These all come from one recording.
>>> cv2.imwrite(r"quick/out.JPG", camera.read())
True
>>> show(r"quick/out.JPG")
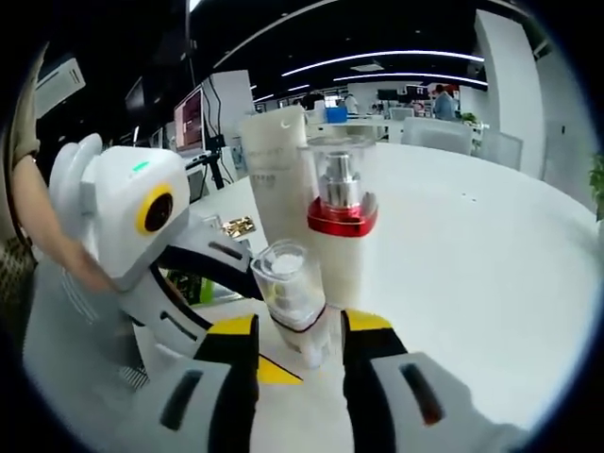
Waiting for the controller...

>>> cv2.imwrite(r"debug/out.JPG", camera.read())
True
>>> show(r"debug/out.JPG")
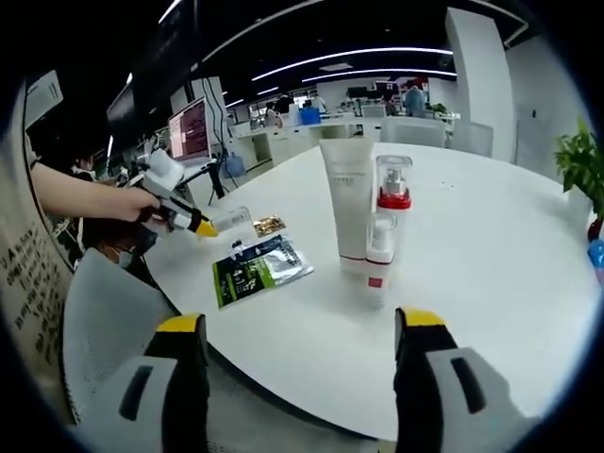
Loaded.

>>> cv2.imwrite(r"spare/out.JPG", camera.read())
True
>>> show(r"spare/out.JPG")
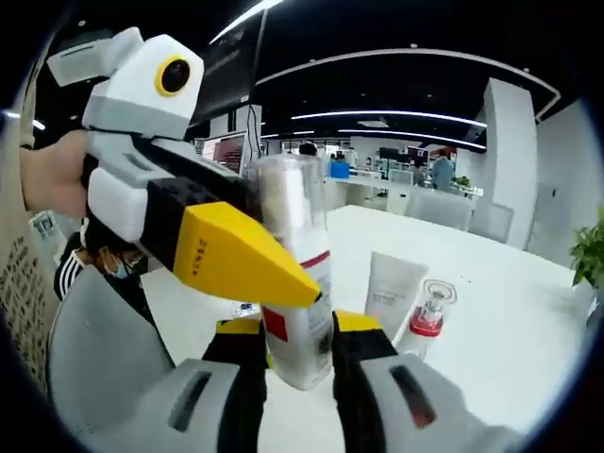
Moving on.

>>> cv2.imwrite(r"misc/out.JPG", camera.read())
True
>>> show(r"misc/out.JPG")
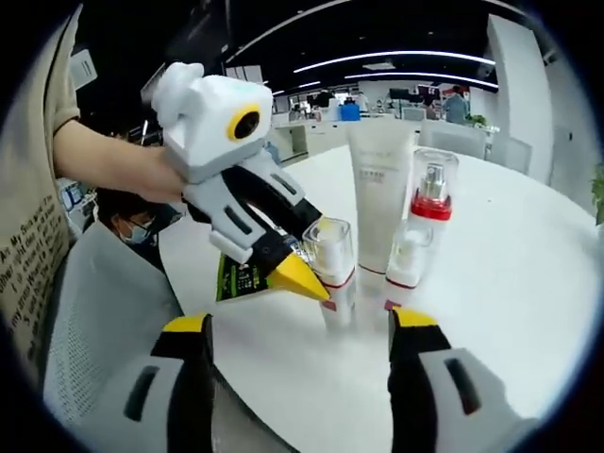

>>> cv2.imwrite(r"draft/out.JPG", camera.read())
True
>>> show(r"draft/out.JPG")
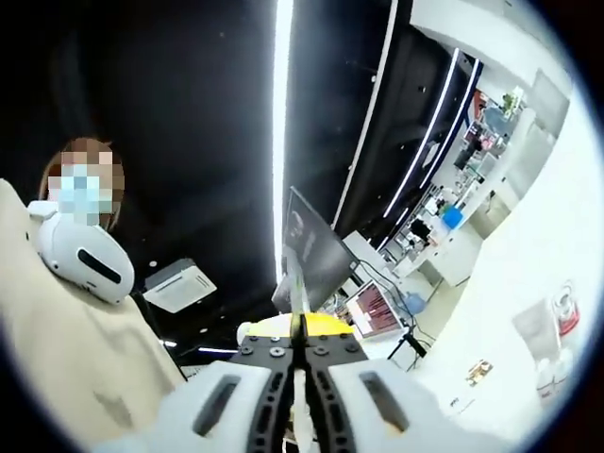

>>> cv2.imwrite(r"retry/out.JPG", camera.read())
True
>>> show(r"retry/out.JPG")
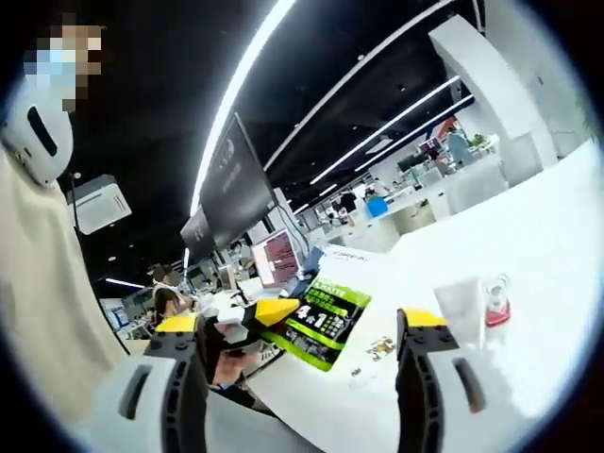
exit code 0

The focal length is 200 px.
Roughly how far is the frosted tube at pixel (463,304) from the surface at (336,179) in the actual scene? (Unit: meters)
4.955 m
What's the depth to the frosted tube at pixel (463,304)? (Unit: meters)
0.158 m
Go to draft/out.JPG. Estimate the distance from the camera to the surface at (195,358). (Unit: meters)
4.148 m
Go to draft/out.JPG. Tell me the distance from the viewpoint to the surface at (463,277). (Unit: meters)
2.016 m
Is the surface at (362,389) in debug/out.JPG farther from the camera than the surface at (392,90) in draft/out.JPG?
No
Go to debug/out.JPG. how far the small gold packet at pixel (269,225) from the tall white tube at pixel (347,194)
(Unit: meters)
0.257 m
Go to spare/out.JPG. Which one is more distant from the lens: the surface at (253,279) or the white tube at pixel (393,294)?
The white tube at pixel (393,294)
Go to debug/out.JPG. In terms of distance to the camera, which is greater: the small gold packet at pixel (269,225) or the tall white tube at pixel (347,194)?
The small gold packet
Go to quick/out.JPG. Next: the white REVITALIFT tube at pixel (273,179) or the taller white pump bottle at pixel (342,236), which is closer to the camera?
The taller white pump bottle
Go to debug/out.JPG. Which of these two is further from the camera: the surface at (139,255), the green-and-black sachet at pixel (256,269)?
The surface at (139,255)
